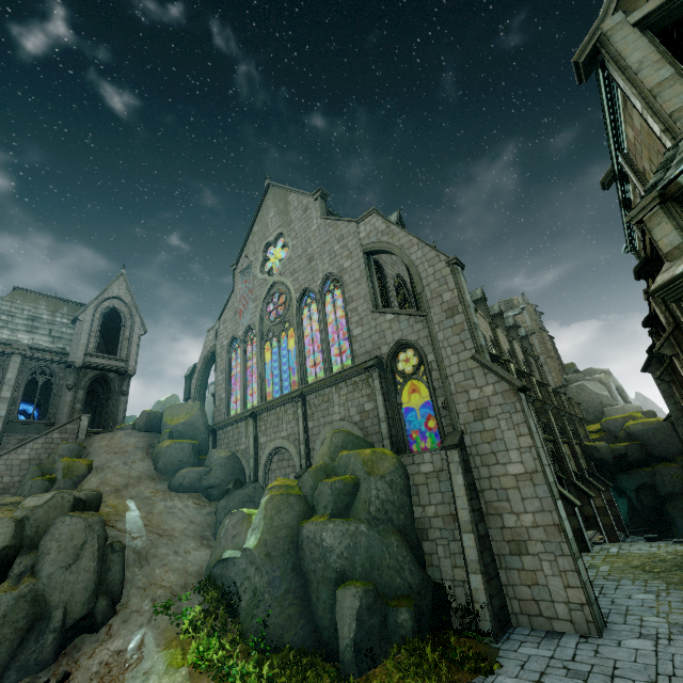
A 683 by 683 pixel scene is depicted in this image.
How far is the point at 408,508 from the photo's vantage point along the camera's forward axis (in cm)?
1268

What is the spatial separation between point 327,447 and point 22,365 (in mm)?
24800

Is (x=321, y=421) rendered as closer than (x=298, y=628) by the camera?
No

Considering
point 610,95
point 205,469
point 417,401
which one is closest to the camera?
point 610,95

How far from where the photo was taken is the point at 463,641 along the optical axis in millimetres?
9867

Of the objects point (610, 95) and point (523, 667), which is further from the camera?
point (610, 95)

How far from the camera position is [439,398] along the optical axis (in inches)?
591

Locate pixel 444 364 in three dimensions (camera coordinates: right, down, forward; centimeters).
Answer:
(458, 102, 1520)

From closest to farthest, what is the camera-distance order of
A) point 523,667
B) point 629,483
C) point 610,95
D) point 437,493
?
point 523,667
point 610,95
point 437,493
point 629,483

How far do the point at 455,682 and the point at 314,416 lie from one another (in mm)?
12726

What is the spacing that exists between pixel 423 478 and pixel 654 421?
37042mm

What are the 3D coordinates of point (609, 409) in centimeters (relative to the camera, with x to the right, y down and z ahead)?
(3522, 889, 4481)

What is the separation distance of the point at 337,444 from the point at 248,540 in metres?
5.22

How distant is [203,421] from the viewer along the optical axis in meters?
25.9

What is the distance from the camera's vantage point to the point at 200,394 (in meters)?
30.4

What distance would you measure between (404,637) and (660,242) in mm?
12045

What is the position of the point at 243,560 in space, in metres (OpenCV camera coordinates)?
(-3.79, 8.50, 13.24)

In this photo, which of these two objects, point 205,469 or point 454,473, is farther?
point 205,469

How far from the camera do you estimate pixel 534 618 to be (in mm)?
11062

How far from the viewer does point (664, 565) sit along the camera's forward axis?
1517cm

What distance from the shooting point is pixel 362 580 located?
1117 centimetres

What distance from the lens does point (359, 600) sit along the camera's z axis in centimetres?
1016

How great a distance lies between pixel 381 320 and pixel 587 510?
70.0ft
